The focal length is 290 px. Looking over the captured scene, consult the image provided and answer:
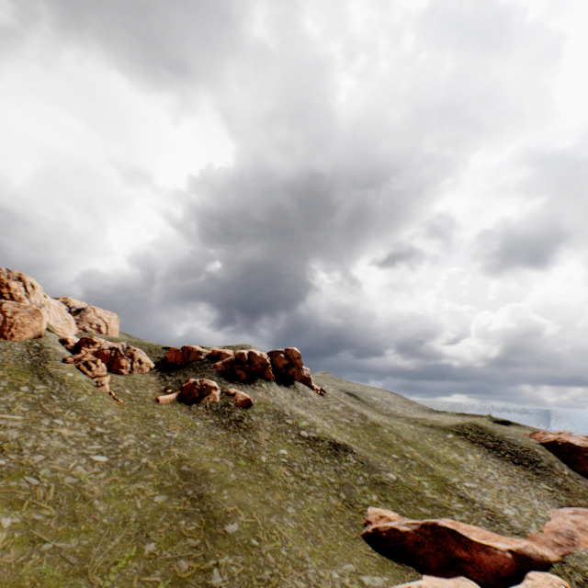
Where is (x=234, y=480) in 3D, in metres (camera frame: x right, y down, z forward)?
(-6.19, 19.55, 30.73)

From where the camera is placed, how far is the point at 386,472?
128 feet

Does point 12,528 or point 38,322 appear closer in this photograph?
point 12,528

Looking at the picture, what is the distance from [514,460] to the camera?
50656 millimetres

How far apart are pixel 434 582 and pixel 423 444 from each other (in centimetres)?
2992

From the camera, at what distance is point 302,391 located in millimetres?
60469

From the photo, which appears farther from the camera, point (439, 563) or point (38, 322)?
point (38, 322)

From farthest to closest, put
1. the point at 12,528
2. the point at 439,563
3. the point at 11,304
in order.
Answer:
1. the point at 11,304
2. the point at 439,563
3. the point at 12,528

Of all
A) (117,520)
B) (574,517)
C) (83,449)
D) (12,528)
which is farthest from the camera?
(574,517)

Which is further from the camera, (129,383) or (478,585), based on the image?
(129,383)

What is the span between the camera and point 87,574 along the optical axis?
1866 centimetres

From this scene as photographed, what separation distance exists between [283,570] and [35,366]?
38481mm

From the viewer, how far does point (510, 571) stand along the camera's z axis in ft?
86.9

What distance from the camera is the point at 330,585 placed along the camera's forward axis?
71.5 feet

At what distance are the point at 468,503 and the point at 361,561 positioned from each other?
19615 mm

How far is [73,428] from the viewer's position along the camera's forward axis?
3164cm

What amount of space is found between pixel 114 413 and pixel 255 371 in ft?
81.3

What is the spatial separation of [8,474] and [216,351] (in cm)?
3807

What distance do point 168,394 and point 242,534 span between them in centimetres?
2874

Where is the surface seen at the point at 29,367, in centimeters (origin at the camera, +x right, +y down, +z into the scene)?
(-3372, 944, 3753)

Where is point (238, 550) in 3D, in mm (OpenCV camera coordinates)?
(-4286, 19802, 22672)

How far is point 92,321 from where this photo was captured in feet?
257

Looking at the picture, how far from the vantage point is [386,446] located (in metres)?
47.6
